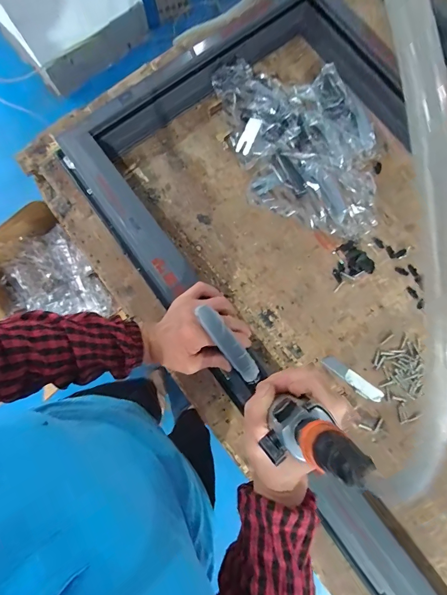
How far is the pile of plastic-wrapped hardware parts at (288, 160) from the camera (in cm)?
57.0
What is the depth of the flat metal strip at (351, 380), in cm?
52.6
